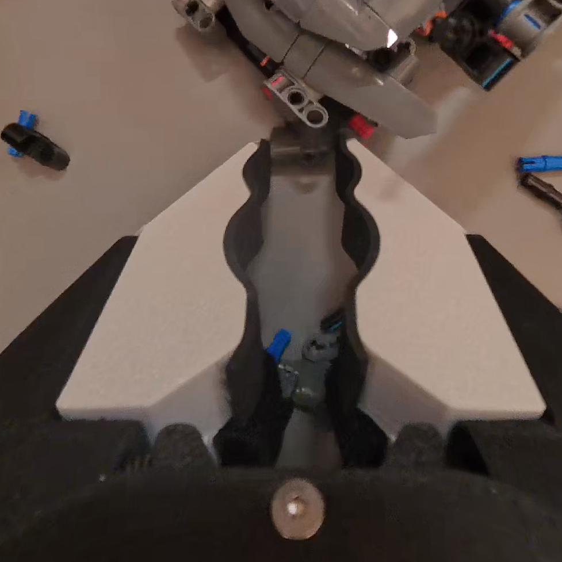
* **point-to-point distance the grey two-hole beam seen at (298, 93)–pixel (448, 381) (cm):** 9.1
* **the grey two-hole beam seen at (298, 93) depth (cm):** 12.7
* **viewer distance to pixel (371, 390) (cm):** 7.6
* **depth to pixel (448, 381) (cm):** 7.0
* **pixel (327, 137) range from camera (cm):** 14.3
